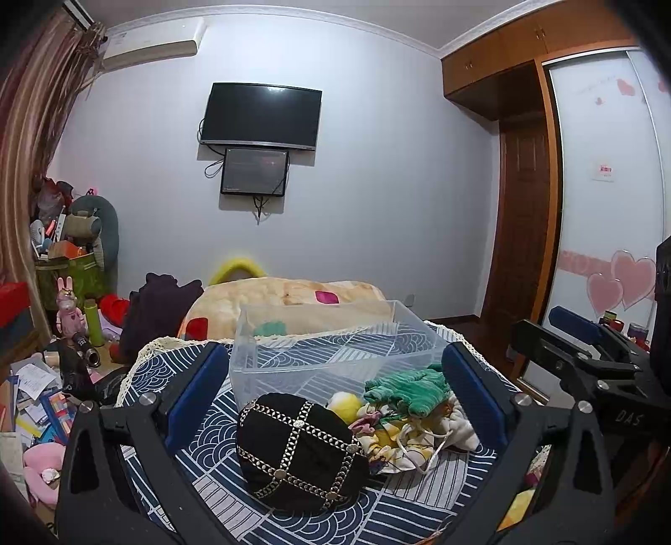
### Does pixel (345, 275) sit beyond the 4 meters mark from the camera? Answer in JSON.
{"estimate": false}

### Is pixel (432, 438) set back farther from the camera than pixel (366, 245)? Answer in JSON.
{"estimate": false}

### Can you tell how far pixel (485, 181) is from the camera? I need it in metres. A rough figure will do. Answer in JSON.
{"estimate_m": 2.0}

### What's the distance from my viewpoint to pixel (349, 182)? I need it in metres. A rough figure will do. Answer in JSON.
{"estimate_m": 1.6}

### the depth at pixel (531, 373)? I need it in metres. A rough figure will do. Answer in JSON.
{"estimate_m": 1.1}

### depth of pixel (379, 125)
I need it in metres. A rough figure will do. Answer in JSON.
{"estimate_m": 1.6}

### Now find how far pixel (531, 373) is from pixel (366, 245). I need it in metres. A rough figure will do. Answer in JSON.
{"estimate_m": 1.4}

